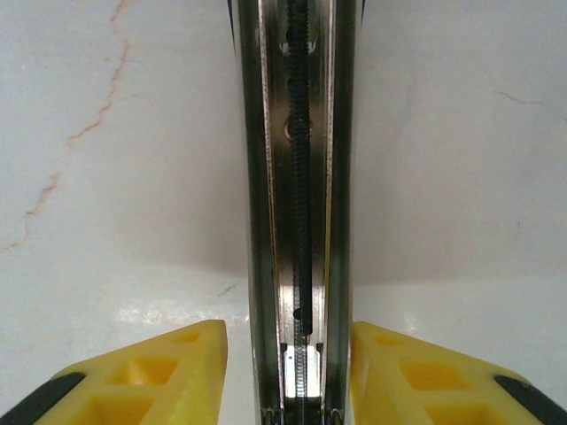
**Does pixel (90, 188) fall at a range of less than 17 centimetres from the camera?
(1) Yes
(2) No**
1

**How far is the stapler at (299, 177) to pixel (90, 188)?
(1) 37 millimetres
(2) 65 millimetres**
2

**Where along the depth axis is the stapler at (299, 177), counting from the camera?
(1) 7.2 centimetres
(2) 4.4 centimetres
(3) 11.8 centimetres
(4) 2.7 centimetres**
1

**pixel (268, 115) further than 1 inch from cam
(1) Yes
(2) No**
1

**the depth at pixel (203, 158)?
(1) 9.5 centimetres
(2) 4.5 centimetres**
1

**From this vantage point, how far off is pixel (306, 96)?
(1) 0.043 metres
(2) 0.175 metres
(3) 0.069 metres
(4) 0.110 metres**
3

